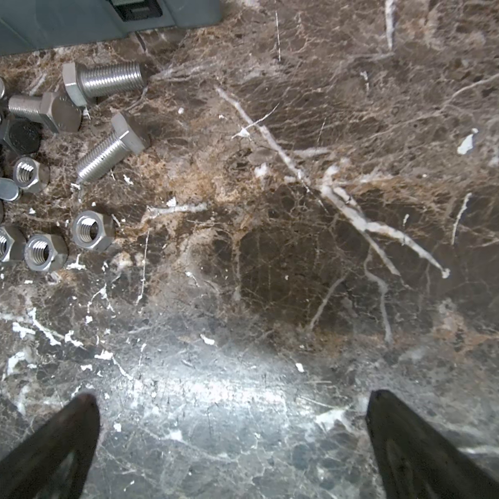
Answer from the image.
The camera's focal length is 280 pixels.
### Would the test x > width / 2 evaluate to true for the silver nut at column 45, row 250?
no

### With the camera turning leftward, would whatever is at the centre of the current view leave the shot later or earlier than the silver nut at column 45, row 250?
earlier

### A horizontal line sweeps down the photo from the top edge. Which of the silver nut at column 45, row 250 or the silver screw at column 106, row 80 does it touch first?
the silver screw

